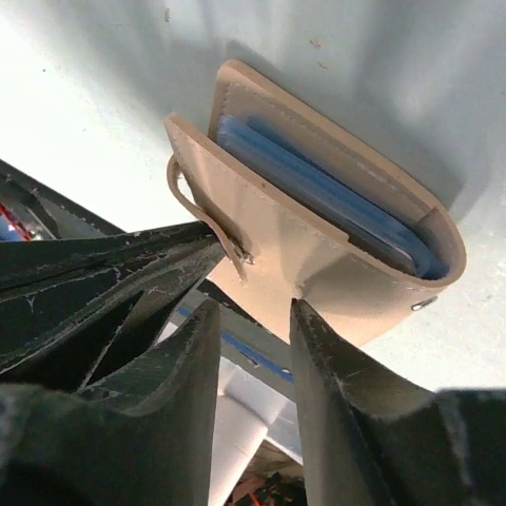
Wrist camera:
Need the left-right offset of the tan bifold card holder at column 294, row 260 wrt the fingertips. Measure in centimeters. No need to be exact.
Answer:
1 right
